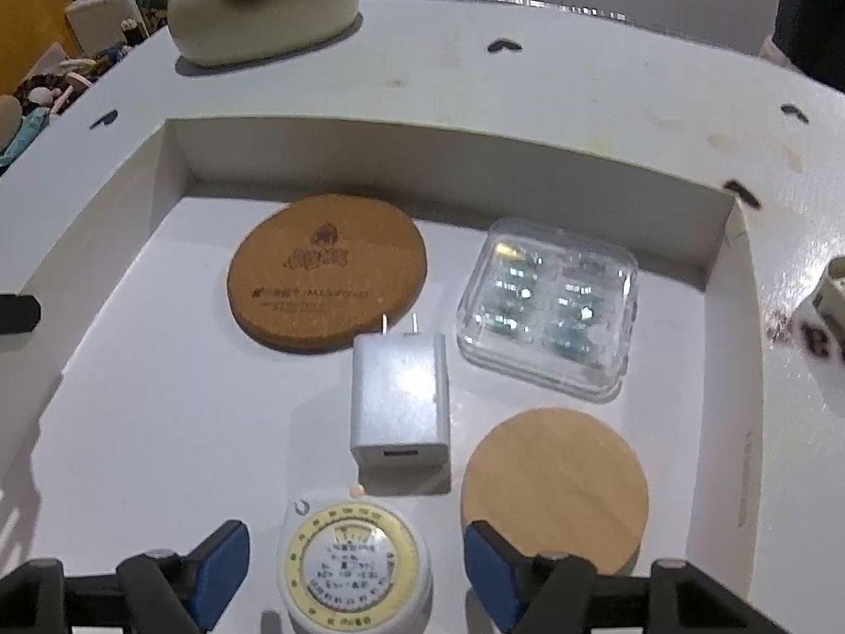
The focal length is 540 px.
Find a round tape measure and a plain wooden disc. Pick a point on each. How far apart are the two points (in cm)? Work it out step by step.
Round tape measure: pixel (355, 569), depth ~ 17.1 cm
Plain wooden disc: pixel (552, 478), depth ~ 17.6 cm
Gap in the image plane ~ 7.3 cm
Depth gap = 17.6 - 17.1 = 0.5 cm
Straight-line distance = sqrt(gap in the image plane**2 + depth gap**2) = sqrt(7.3**2 + 0.5**2) = 7.3 cm
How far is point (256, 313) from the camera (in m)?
0.243
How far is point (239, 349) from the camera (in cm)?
24.5
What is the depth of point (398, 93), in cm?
33.9
